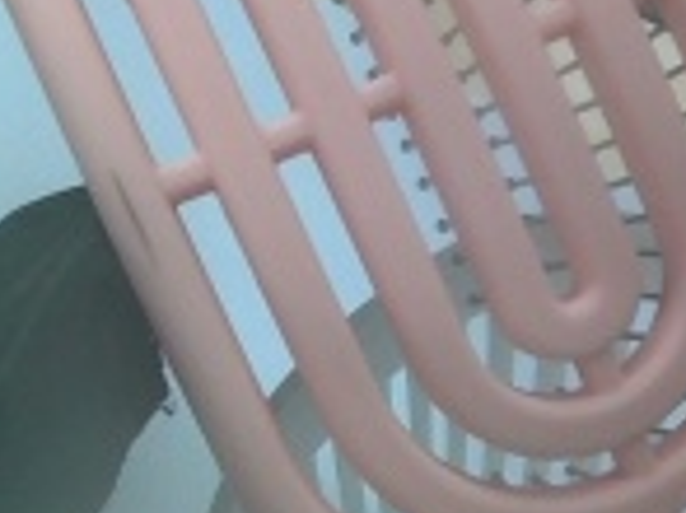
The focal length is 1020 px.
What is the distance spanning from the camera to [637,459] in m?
0.083

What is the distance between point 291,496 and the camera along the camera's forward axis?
81mm

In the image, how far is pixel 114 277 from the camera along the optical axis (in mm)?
85

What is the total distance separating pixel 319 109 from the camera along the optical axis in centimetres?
7.5

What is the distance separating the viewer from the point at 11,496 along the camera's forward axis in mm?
77

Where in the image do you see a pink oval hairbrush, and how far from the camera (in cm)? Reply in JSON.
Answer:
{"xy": [450, 142], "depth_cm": 7.3}

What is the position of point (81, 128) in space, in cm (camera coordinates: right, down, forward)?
(-1.9, -1.0, 7.7)

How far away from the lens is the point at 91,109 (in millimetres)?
77

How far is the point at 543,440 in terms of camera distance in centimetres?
8.1

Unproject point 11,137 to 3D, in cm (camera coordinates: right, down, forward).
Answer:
(-9.1, -3.4, 29.1)

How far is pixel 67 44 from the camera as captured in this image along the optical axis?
0.280ft
